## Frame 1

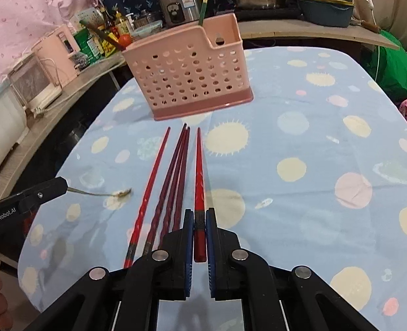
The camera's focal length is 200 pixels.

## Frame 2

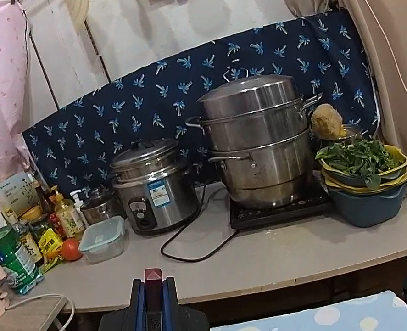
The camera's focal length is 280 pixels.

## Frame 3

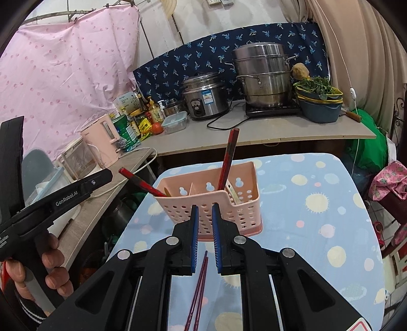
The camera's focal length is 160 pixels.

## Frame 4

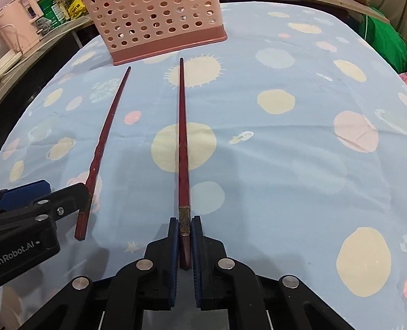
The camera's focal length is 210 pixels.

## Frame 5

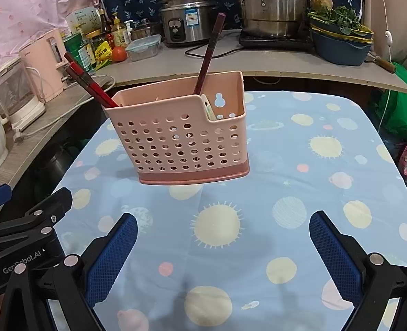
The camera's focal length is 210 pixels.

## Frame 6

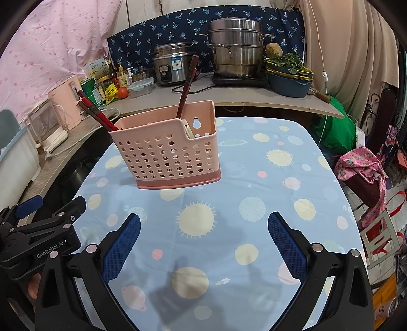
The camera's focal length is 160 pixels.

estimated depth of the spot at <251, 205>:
27 cm
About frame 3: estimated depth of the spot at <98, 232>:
65 cm
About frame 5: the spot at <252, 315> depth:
19 cm
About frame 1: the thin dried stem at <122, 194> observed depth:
27 cm
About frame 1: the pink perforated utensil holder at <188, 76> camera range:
30 cm
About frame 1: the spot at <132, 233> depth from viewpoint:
23 cm
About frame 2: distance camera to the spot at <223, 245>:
70 cm
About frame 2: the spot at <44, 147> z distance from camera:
114 cm
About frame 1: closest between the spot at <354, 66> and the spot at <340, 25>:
the spot at <354, 66>
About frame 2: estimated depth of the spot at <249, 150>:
67 cm
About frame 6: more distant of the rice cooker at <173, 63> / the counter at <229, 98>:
the rice cooker
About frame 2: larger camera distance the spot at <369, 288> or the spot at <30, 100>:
the spot at <30, 100>
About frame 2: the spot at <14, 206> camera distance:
97 cm
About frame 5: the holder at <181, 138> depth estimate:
28 cm
